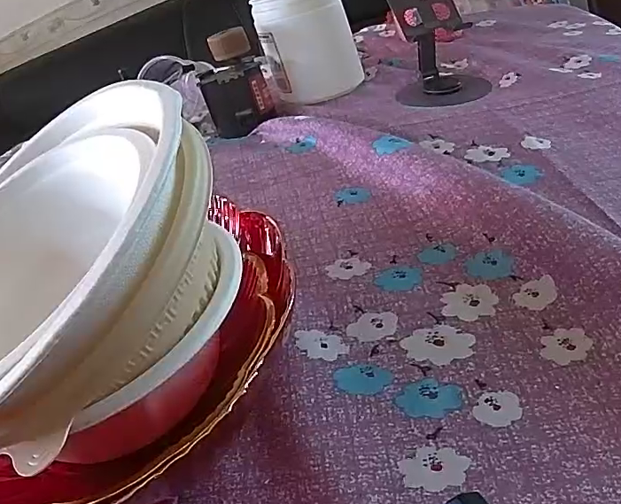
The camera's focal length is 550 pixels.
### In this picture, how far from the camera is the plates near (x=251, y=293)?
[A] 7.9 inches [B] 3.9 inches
A

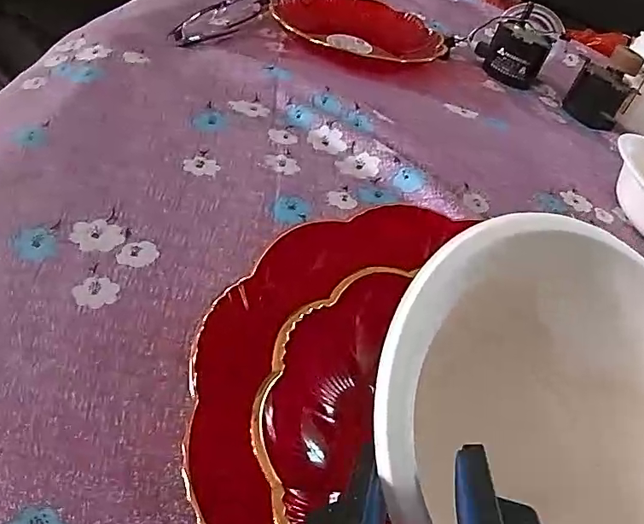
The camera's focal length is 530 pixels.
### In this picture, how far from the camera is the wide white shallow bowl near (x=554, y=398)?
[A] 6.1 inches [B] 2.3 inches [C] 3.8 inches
A

